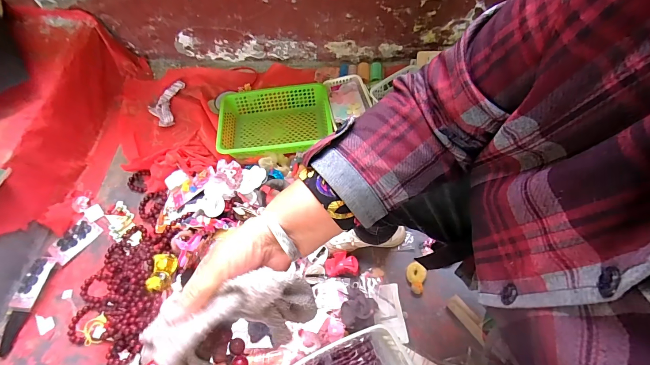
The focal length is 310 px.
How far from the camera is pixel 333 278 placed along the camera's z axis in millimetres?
740

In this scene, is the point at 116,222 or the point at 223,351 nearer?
the point at 223,351

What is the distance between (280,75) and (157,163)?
1.656 ft

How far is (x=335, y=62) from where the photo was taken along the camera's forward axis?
111.8 cm

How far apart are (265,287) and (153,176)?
0.806 meters

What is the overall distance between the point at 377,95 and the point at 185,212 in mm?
648

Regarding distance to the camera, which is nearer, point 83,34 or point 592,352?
point 592,352

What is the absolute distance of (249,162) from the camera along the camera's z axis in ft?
2.973

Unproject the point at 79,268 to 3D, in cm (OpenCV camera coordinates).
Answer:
(-65.6, 23.1, 82.8)

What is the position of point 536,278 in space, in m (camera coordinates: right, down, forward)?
(0.154, 0.070, 0.227)

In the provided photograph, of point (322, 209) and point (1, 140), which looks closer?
point (322, 209)

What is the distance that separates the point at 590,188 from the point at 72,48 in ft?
4.257

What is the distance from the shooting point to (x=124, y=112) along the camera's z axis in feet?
3.596

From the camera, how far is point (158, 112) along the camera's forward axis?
3.478 ft

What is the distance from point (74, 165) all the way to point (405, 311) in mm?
1043

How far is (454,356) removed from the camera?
0.676 meters

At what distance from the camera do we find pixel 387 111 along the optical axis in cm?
30.8

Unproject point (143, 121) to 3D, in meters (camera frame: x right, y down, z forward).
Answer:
(-0.643, -0.217, 1.100)

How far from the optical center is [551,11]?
18.7 cm

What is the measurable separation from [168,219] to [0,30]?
2.883ft

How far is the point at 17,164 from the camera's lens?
799 mm

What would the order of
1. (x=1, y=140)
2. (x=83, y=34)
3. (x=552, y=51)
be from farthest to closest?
(x=83, y=34) > (x=1, y=140) > (x=552, y=51)

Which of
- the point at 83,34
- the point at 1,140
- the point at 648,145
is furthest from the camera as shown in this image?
the point at 83,34
